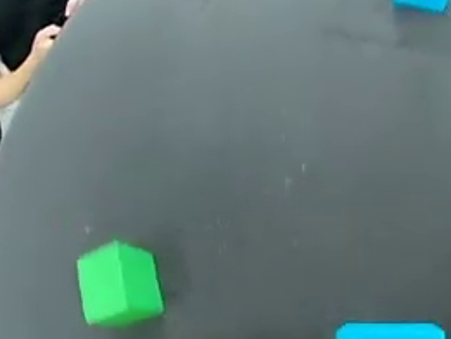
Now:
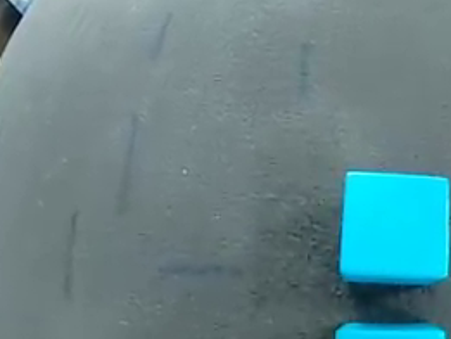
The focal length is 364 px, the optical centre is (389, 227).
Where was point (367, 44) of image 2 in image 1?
out of view
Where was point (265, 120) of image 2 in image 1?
out of view
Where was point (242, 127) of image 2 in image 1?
out of view
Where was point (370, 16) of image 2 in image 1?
out of view
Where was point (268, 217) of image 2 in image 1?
out of view
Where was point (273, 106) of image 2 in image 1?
out of view
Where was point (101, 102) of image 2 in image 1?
out of view
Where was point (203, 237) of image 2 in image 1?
out of view
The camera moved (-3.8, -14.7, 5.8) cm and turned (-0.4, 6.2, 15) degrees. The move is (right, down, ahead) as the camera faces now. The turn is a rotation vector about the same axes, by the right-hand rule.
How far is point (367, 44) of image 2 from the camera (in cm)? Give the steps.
In image 1: out of view, so can't triangulate
Depth: about 15.2 cm
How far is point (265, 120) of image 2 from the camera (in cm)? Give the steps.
In image 1: out of view, so can't triangulate
Depth: about 14.1 cm
